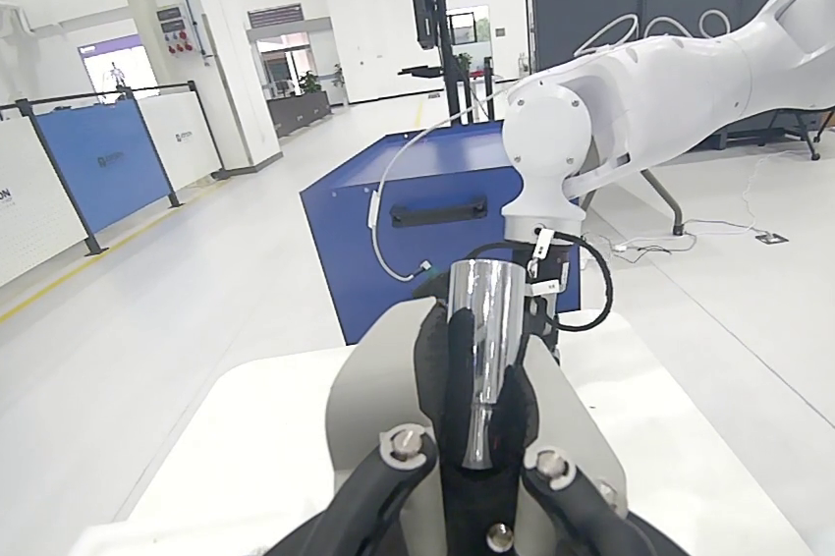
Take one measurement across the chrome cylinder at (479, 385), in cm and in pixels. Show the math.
Physical span: about 5.5 cm
Edge pixels: (474, 469), (489, 259)
Apparent span = sqrt((489 - 474)^2 + (469 - 259)^2) = 211 px
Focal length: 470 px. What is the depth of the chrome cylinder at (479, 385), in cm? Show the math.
Depth = focal length * physical span / apparent span = 470 * 5.5 / 211 = 12.3 cm
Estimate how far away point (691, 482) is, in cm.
41.3
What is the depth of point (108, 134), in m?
3.964
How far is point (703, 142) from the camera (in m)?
4.254
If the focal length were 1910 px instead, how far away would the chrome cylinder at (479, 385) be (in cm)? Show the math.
Depth = focal length * physical span / apparent span = 1910 * 5.5 / 211 = 49.8 cm
